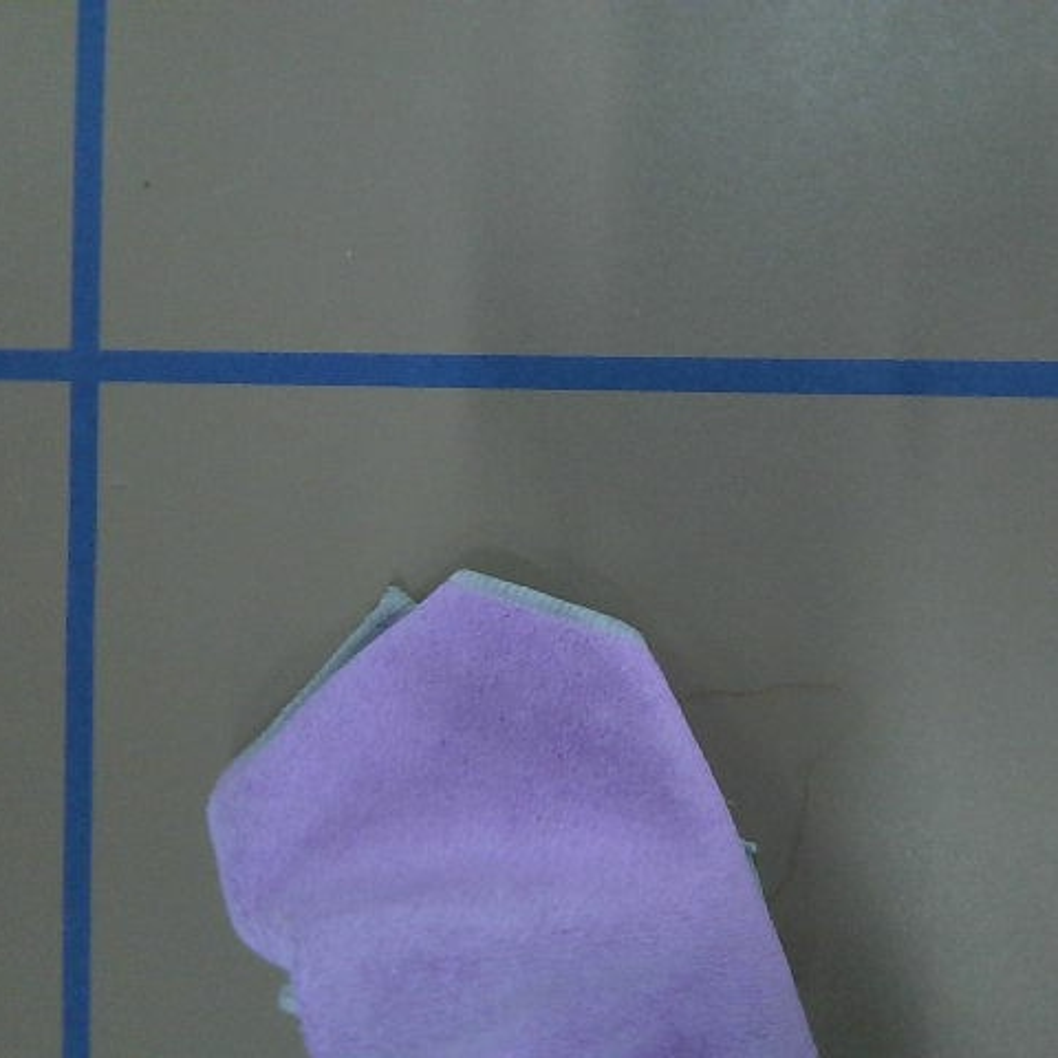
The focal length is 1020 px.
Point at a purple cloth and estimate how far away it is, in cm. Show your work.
Position in the image: (483, 858)
Endpoints: (266, 958), (716, 783)
Apparent size = √((716 - 266)² + (958 - 783)²) = 483 px
Physical size ≈ 12.3 cm
Distance from the camera = focal length × physical size / apparent size = 1020 × 12.3 / 483 = 26.0 cm
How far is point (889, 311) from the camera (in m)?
0.291
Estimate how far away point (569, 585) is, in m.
0.307
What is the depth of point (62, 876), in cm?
33.5
